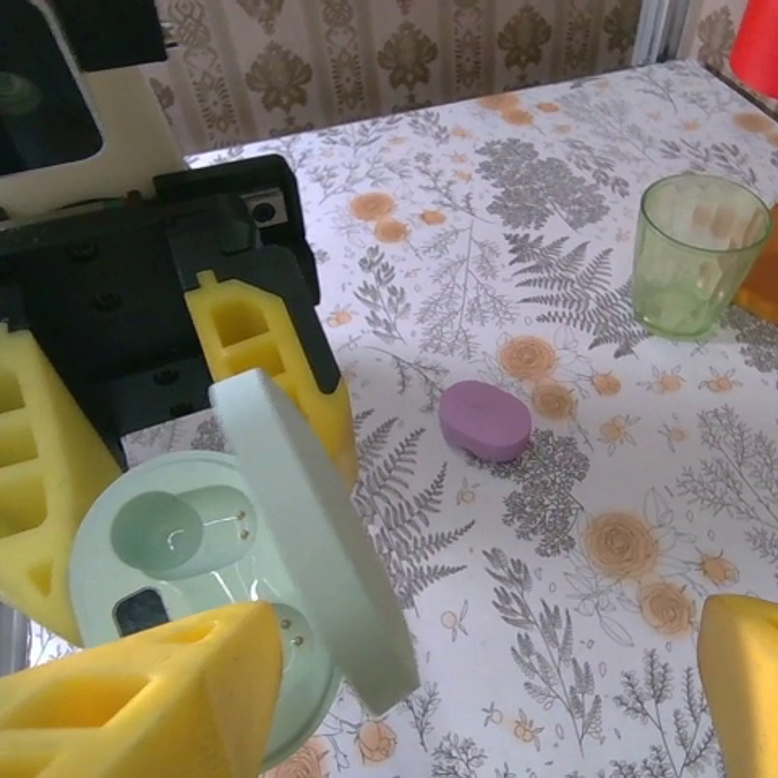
**If the green cup got shoved away from the lid, would it move to the right from the camera's view?
a: yes
b: no**
a

**Tapping the green cup on its left side as the camera sees it: will that move the green cup away from the lid?
a: yes
b: no**
a

**Is `depth(the green cup) - depth(the lid)` positive or negative?
a: negative
b: positive**
b

**Would the horizontal pixel coordinate of the centre be smaller than that of the charging case at <198, 530>?
a: yes
b: no**
b

**Is the claim 'the charging case at <198, 530> is not on the left side of the photo' correct?
a: no
b: yes**
a

